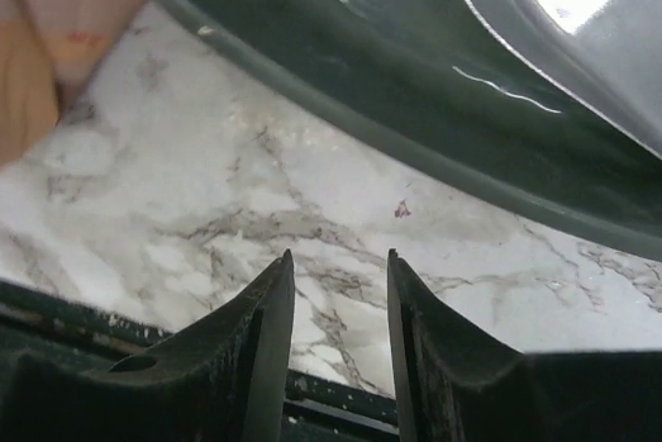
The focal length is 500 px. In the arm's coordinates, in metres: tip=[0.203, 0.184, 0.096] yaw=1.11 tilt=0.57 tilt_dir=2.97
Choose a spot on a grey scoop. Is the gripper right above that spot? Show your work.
Grey scoop: pixel (610, 24)
Going straight down, the gripper lands at: (379, 188)
Error right in the picture ≈ 0.088 m
Error up in the picture ≈ 0.070 m
Picture right, in the arm's axes = (cos(yaw), sin(yaw)) = (cos(1.11), sin(1.11)) = (0.445, 0.896)
Picture up, in the arm's axes = (-sin(yaw), cos(yaw)) = (-0.896, 0.445)
Move = error right × picture right + error up × picture up = 0.088 × (0.445, 0.896) + 0.070 × (-0.896, 0.445) = (-0.024, 0.110) m
Target = tip + move = (0.203, 0.184) + (-0.024, 0.110) = (0.179, 0.294) m
Length of the move = √((-0.024)² + 0.110²) = 0.113 m
Lined up (within 0.02 m)? 0.113 ≥ 0.02, so no
